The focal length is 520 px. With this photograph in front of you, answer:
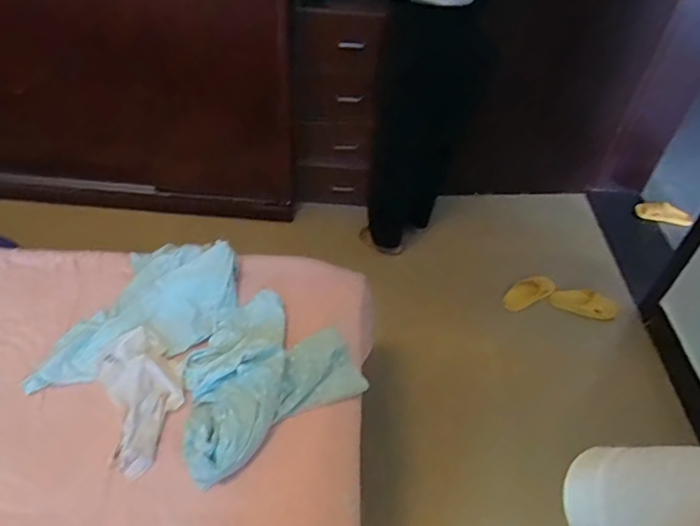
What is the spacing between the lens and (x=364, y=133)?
2045 millimetres

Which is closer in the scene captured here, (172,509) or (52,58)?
(172,509)

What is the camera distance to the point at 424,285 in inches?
84.33

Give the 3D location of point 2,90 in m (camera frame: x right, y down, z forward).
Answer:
(-1.300, -0.643, 1.954)

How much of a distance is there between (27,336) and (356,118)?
135.7 cm

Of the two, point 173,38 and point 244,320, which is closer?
point 244,320

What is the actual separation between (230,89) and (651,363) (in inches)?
73.24

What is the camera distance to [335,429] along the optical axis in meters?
0.958

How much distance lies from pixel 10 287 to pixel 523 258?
169.3cm

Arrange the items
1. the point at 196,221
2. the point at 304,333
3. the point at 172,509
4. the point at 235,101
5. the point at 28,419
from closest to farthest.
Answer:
the point at 172,509 < the point at 28,419 < the point at 304,333 < the point at 235,101 < the point at 196,221

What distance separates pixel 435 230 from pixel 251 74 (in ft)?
3.067

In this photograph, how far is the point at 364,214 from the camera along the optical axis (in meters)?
2.194

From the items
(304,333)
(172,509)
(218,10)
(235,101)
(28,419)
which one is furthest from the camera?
(235,101)

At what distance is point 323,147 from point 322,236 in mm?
398

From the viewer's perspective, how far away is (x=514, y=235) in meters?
2.056

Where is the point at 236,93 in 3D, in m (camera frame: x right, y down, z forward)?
(-0.432, -0.645, 1.996)

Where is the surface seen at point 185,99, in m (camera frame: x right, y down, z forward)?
(-0.655, -0.652, 2.089)

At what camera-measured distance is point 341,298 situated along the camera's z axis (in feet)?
4.089

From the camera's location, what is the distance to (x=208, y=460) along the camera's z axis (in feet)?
2.827

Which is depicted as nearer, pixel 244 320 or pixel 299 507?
pixel 299 507

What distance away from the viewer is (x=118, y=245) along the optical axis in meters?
2.285

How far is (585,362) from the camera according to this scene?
1988mm

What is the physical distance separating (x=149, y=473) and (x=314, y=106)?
1412 millimetres
